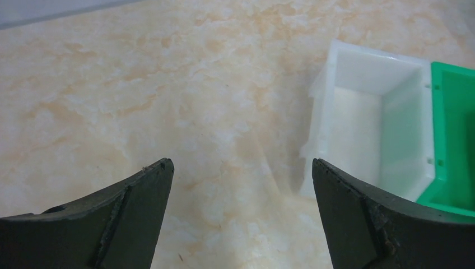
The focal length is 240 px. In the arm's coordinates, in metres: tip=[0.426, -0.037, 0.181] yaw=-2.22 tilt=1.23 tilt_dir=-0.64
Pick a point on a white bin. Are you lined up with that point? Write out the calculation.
White bin: at (370, 137)
Going straight down, the gripper lands at: (242, 196)
Gap right in the image ≈ 0.175 m
Gap up in the image ≈ 0.082 m
Image right, in the arm's axes = (cos(yaw), sin(yaw)) = (cos(-2.22), sin(-2.22)) = (-0.605, -0.797)
Image up, in the arm's axes = (-sin(yaw), cos(yaw)) = (0.797, -0.605)
Move = gap right × image right + gap up × image up = 0.175 × (-0.605, -0.797) + 0.082 × (0.797, -0.605) = (-0.041, -0.189) m
New position = tip + move = (0.426, -0.037) + (-0.041, -0.189) = (0.385, -0.226) m
Distance to move = √((-0.041)² + (-0.189)²) = 0.193 m
Lined up (within 0.02 m)? 0.193 ≥ 0.02, so no
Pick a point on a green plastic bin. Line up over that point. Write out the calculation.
Green plastic bin: at (449, 194)
Going straight down, the gripper lands at: (242, 196)
Gap right in the image ≈ 0.268 m
Gap up in the image ≈ 0.005 m
Image right, in the arm's axes = (cos(yaw), sin(yaw)) = (cos(-2.22), sin(-2.22)) = (-0.605, -0.797)
Image up, in the arm's axes = (-sin(yaw), cos(yaw)) = (0.797, -0.605)
Move = gap right × image right + gap up × image up = 0.268 × (-0.605, -0.797) + 0.005 × (0.797, -0.605) = (-0.158, -0.217) m
New position = tip + move = (0.426, -0.037) + (-0.158, -0.217) = (0.268, -0.254) m
Distance to move = √((-0.158)² + (-0.217)²) = 0.268 m
Lined up to begin with (within 0.02 m)? 0.268 ≥ 0.02, so no
